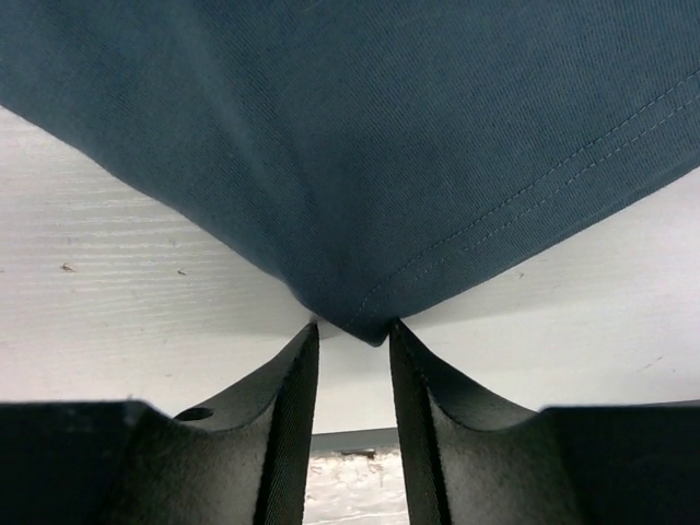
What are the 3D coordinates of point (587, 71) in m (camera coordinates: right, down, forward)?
(0.050, -0.044, 0.094)

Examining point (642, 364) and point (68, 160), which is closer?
point (68, 160)

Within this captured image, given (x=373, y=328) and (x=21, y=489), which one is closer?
(x=21, y=489)

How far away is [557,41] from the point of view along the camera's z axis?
0.09m

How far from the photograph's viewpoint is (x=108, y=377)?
0.519 ft

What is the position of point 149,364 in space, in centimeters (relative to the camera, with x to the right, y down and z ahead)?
(-7.6, 3.5, 15.5)

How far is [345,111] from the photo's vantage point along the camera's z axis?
9.7 cm

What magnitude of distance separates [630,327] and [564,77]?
4.26 inches

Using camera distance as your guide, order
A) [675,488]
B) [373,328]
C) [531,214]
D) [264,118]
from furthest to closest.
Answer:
[373,328], [531,214], [264,118], [675,488]

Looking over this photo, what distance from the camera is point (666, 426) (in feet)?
0.11

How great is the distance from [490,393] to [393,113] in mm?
65

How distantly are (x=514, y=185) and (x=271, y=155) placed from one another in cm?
6.3

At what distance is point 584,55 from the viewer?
0.09 metres

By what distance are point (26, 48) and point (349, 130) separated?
66 millimetres

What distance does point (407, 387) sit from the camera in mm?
99

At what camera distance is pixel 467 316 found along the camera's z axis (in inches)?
5.85

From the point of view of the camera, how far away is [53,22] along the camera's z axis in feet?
0.27

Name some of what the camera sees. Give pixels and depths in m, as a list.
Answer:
- shirt (350, 131): 0.101 m
